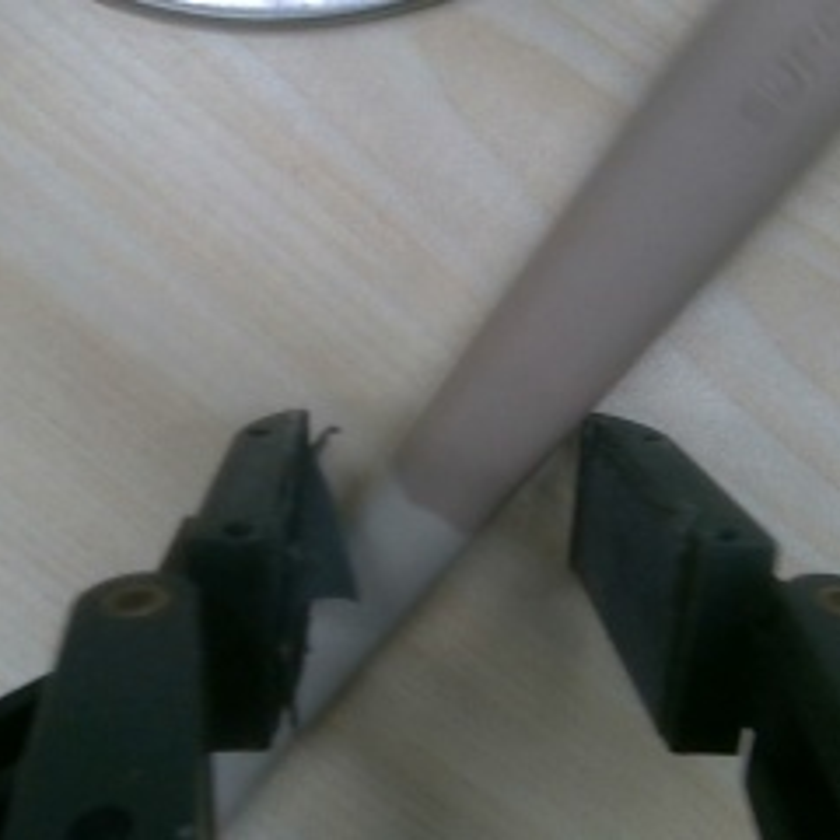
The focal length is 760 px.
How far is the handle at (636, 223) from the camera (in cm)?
10.9
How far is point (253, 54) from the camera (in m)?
0.116
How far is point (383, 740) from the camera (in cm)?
12.0
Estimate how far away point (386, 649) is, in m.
0.120
